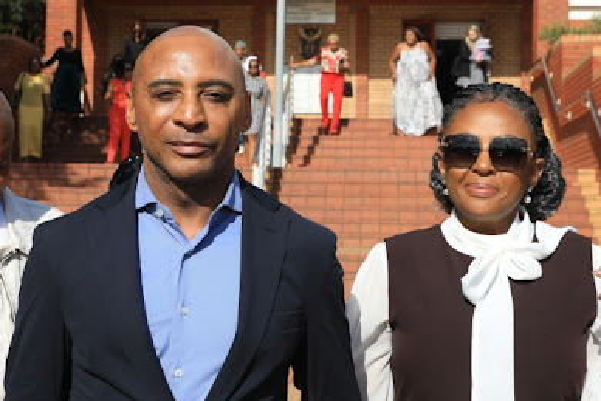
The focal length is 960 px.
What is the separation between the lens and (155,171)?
1.97 meters

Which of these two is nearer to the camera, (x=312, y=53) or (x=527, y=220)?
(x=527, y=220)

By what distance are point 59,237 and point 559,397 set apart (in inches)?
46.6

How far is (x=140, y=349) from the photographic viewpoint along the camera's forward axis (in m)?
1.79

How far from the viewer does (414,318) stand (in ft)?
7.49

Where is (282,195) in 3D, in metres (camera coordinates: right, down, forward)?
(-0.22, -0.06, 11.90)

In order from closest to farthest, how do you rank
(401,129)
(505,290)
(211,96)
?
(211,96) → (505,290) → (401,129)

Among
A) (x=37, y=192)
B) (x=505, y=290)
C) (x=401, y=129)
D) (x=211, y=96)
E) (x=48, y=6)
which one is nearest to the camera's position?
(x=211, y=96)

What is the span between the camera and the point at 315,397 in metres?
1.98

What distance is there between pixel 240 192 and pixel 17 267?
963 millimetres

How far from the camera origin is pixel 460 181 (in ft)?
7.84

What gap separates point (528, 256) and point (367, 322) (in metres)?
0.41

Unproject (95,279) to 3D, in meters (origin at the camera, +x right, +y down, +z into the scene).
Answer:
(-0.40, 0.15, 1.85)

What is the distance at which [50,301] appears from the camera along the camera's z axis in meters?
1.87

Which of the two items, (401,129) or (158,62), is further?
(401,129)

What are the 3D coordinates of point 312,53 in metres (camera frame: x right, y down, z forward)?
(0.23, -2.92, 19.06)

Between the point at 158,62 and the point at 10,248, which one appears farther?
the point at 10,248

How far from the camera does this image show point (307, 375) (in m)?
1.98

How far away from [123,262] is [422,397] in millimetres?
810

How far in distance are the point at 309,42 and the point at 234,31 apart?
59.1 inches

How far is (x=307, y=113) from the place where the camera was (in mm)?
19131

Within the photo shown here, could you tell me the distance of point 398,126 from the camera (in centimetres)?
1473

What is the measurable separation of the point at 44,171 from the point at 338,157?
4157mm
